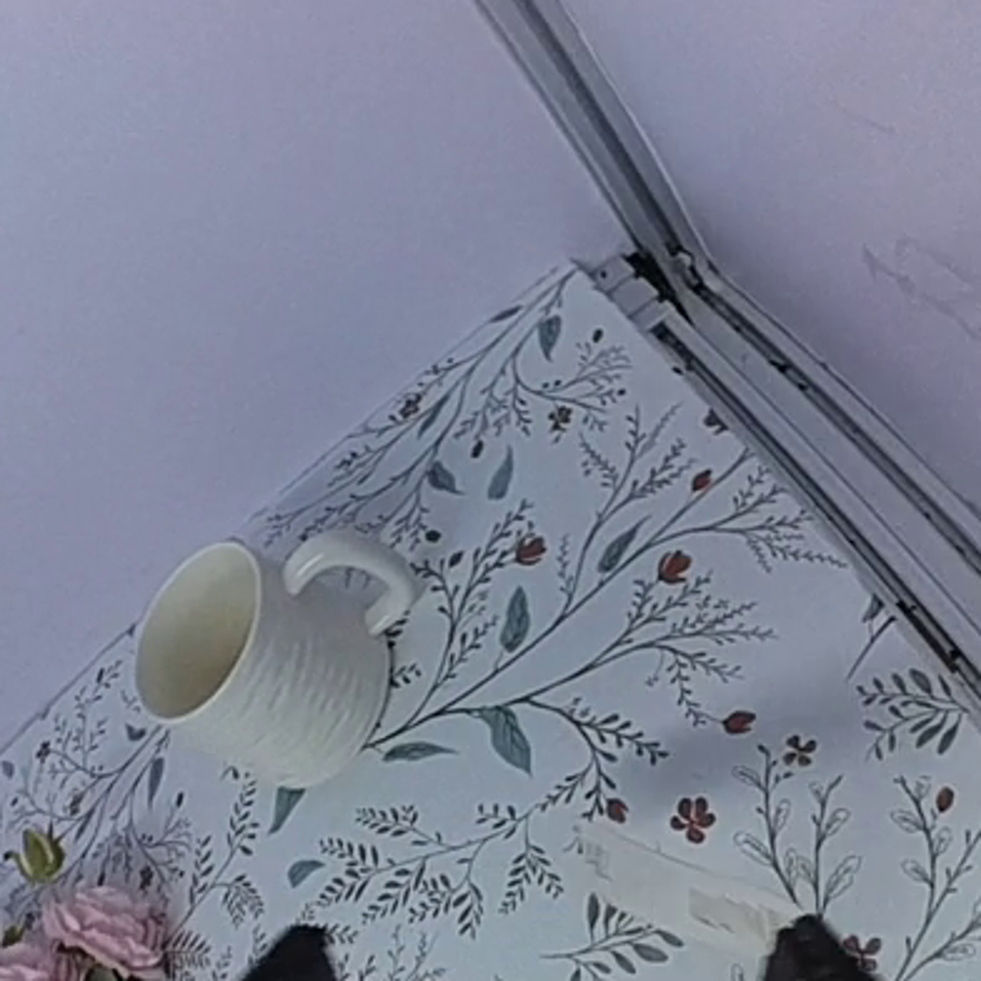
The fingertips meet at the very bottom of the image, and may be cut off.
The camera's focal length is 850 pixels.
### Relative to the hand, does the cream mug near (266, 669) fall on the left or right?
Looks like left.

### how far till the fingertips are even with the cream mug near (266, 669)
Estimated 21.6 cm.

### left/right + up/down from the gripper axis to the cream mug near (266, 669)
You'd move 11.2 cm left and 10.8 cm down.

